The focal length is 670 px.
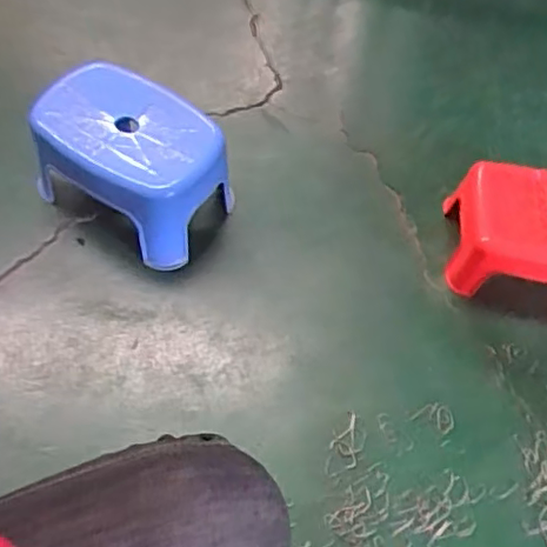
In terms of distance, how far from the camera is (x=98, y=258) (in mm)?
901

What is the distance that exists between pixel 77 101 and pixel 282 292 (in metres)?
0.369

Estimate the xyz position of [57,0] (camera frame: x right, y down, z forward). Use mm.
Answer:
(-383, -483, 1197)

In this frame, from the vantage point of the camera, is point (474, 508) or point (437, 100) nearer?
point (474, 508)

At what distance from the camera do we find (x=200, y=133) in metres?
0.832

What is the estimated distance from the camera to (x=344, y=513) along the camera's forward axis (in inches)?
30.27

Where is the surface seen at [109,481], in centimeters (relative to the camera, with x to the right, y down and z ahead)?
(-8.7, 11.0, 35.7)

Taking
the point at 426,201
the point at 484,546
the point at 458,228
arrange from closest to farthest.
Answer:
1. the point at 484,546
2. the point at 458,228
3. the point at 426,201

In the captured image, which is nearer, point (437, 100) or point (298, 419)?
point (298, 419)

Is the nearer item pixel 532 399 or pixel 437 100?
pixel 532 399

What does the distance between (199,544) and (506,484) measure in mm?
581

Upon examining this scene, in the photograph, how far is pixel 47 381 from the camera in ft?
2.654

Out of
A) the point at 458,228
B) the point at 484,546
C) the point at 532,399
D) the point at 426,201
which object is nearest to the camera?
the point at 484,546

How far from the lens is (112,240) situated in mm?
913

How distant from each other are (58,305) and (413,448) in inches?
18.84

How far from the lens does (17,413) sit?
784mm

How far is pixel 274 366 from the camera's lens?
85.5 cm

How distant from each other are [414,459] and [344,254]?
12.60 inches

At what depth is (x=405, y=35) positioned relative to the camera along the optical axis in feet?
3.906

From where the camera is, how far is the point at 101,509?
34.8 cm

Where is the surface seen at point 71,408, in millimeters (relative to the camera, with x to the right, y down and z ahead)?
(-239, 160, 799)

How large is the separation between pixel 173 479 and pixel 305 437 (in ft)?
1.558

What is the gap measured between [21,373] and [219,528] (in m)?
0.543
